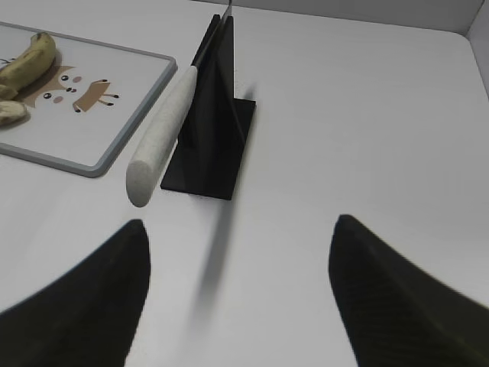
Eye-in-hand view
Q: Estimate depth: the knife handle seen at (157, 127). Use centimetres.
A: approx. 25.2 cm
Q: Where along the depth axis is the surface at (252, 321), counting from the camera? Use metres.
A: approx. 0.321 m
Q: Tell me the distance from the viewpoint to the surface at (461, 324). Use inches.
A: approx. 2.6 in
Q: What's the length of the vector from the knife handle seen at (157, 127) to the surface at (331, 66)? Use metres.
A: approx. 0.365 m
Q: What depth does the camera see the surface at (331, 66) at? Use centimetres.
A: approx. 54.5 cm
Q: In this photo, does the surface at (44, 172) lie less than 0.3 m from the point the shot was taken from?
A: nope
